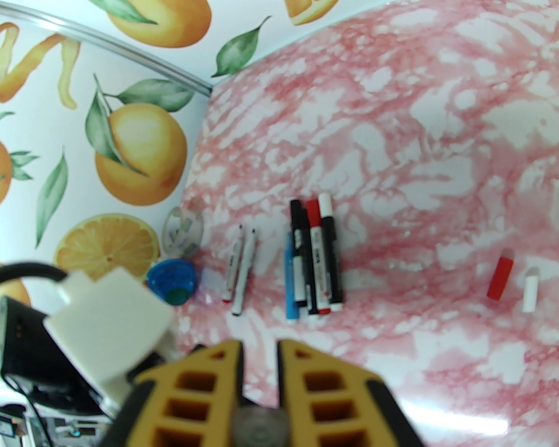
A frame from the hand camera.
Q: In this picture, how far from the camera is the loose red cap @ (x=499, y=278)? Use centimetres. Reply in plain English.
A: The loose red cap @ (x=499, y=278) lies at roughly 17.8 cm from the camera.
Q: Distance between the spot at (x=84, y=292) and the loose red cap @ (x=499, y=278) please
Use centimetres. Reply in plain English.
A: The spot at (x=84, y=292) and the loose red cap @ (x=499, y=278) sit about 28.4 cm from each other.
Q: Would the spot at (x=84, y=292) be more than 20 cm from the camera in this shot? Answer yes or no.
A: no
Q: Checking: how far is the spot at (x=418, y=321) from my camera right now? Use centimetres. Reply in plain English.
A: In this image, the depth of the spot at (x=418, y=321) is roughly 23.9 cm.
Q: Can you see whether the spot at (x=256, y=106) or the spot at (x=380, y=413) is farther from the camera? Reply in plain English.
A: Of the spot at (x=256, y=106) and the spot at (x=380, y=413), the more distant from the viewpoint is the spot at (x=256, y=106).
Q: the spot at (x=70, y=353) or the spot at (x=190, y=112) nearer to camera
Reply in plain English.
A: The spot at (x=70, y=353) and the spot at (x=190, y=112) differ in depth, and the closer of them is the spot at (x=70, y=353).
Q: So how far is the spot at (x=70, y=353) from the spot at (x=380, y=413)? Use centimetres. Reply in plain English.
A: The distance separating the spot at (x=70, y=353) and the spot at (x=380, y=413) is roughly 8.5 cm.
